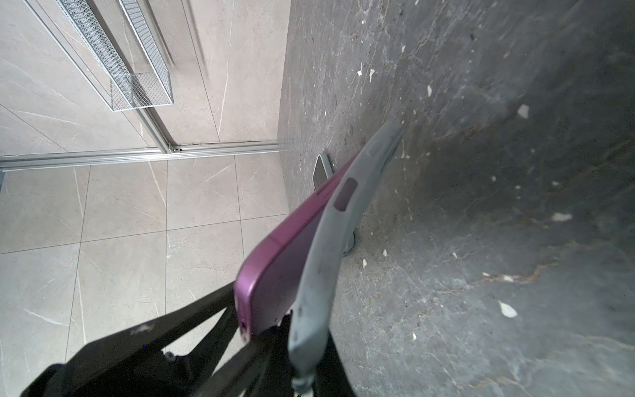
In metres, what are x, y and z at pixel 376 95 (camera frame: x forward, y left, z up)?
(0.215, -0.070, 0.094)

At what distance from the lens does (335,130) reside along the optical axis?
31.8 centimetres

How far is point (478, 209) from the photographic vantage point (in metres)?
0.130

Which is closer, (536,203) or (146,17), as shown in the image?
(536,203)

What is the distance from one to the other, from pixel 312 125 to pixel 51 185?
949 millimetres

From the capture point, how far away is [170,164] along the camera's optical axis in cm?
85.5

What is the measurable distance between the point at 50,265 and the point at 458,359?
1.040 metres

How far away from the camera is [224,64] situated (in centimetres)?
59.9

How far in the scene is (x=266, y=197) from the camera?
0.879 m

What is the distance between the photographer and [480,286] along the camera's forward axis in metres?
0.134

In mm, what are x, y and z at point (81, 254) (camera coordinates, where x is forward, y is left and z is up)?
(708, 709, -165)

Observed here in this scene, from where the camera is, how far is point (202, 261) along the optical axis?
2.492 feet

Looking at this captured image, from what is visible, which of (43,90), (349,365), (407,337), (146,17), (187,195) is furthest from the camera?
(187,195)

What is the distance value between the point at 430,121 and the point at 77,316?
0.980 meters

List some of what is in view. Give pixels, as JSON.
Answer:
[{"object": "phone", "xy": [275, 261]}, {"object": "case", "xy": [343, 206]}]

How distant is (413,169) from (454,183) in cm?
3.7

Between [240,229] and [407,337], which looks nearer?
[407,337]

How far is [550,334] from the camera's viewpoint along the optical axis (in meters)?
0.104
